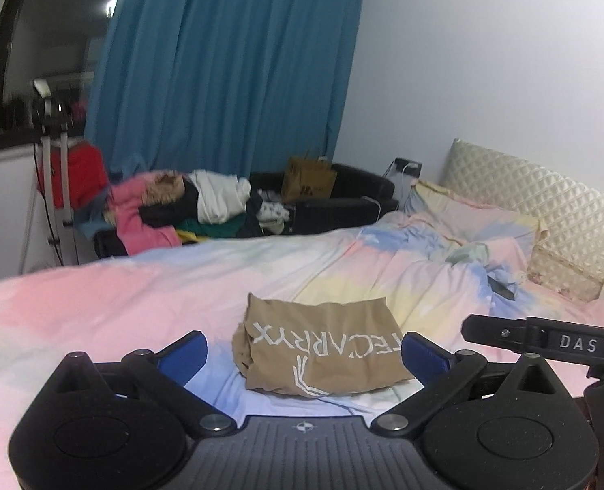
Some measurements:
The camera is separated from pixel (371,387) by 43.9 cm.
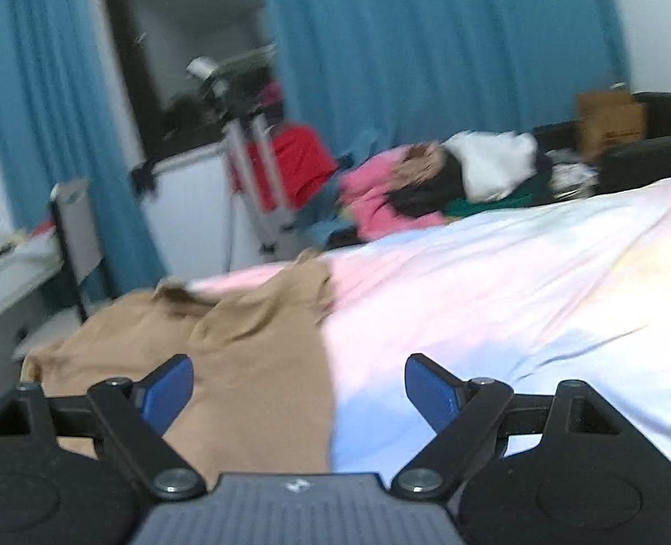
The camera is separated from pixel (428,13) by 137.9 cm.
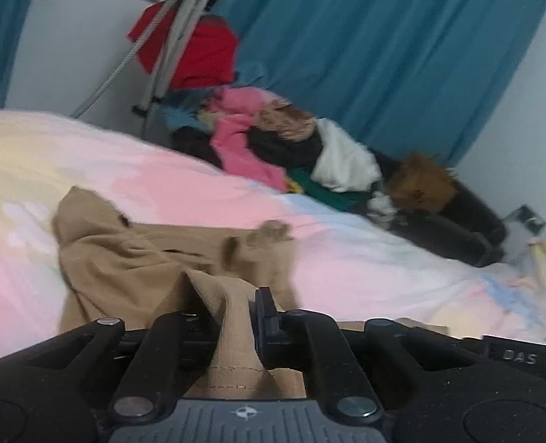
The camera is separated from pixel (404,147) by 199.0 cm.
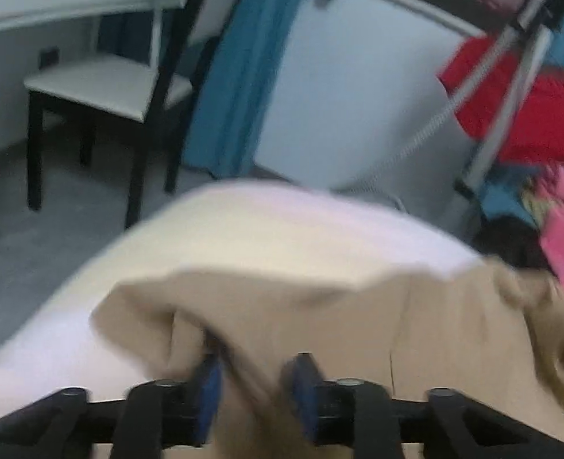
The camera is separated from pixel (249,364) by 14.8 cm.
